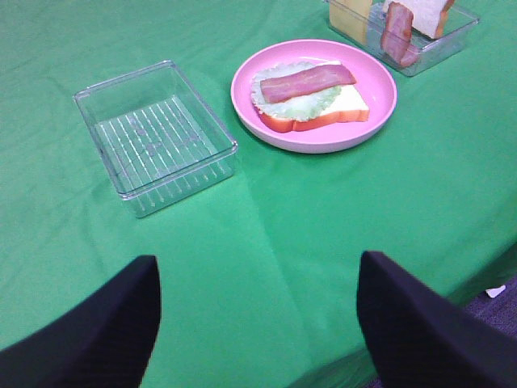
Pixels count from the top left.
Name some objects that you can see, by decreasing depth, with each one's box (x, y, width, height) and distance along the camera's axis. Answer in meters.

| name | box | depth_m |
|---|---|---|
| clear plastic basket | [327, 0, 153, 76] | 0.596 |
| bacon slice | [380, 2, 34, 64] | 0.553 |
| pink plate | [231, 40, 166, 114] | 0.537 |
| bacon slice | [260, 64, 96, 39] | 0.522 |
| clear plastic basket | [74, 61, 163, 156] | 0.501 |
| white bread slice | [258, 85, 112, 48] | 0.501 |

